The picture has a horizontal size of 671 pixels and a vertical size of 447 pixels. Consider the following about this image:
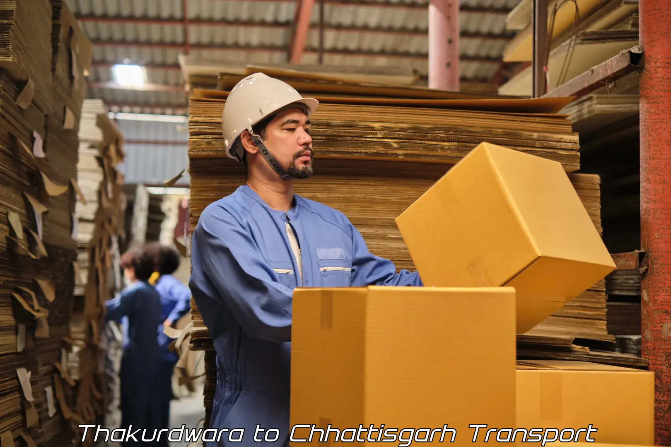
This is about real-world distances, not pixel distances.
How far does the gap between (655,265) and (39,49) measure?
3335mm

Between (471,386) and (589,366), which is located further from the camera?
(589,366)

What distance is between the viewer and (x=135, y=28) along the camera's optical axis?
42.3 ft

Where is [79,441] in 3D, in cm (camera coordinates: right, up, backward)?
(-197, -169, -497)

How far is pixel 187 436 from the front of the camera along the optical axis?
2385mm

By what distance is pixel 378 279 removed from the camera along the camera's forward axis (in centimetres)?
279

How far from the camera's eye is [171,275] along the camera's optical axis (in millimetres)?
7023

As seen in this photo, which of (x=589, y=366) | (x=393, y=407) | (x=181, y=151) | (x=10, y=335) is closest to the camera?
(x=393, y=407)

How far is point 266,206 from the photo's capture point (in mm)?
2660

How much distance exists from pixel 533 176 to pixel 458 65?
3643 mm

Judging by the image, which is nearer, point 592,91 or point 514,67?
point 592,91

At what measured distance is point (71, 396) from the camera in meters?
4.91

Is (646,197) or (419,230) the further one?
(646,197)

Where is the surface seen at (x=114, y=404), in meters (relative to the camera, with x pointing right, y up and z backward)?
(-3.01, -2.48, -8.79)

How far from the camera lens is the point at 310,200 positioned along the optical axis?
2.90 metres

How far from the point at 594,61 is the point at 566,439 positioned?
259 centimetres

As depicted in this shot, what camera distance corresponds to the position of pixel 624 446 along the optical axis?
78.2 inches

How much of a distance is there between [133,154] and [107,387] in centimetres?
1019

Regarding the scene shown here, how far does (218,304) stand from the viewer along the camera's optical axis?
2.51 meters

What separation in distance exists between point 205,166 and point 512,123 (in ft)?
4.93

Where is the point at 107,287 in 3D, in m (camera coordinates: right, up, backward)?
(-2.52, -0.71, -7.12)

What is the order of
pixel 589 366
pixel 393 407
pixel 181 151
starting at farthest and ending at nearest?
pixel 181 151 > pixel 589 366 > pixel 393 407

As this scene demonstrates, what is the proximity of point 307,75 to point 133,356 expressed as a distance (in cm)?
416
